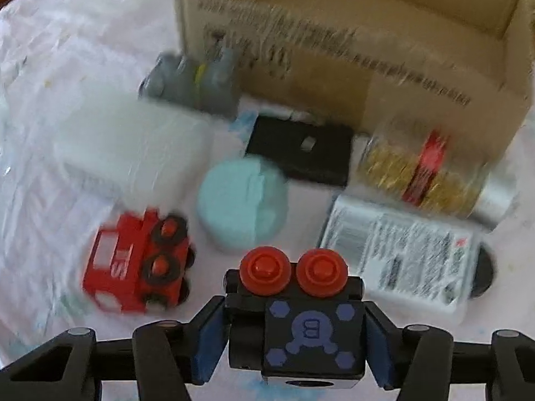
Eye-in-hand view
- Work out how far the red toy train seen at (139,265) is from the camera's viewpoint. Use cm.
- Looks like 18.3 centimetres.
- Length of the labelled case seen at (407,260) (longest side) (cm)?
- 8.4 centimetres.
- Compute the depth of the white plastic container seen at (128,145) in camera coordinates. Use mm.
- 209 millimetres, roughly.
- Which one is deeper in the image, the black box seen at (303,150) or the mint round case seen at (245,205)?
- The black box is further.
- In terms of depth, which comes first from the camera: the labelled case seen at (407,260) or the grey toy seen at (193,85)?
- Pretty sure it's the labelled case.
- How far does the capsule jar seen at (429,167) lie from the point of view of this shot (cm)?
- Approximately 22.0 centimetres.
